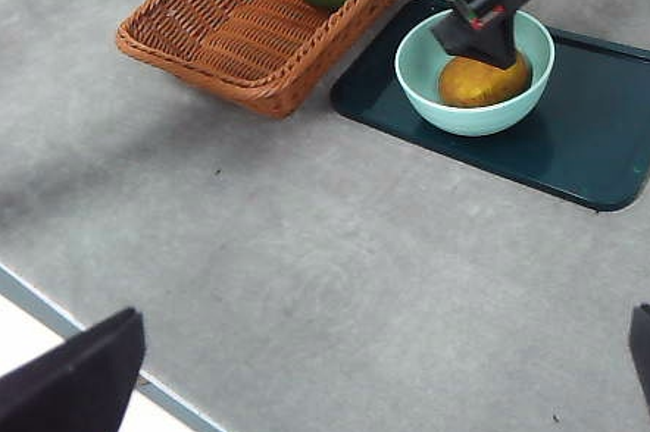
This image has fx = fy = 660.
Tell me how much farther the gripper must advance to line up with the teal bowl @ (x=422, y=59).
Answer: About 42.0 centimeters
Looking at the gripper, is the teal bowl off to its left or its right?
Answer: Right
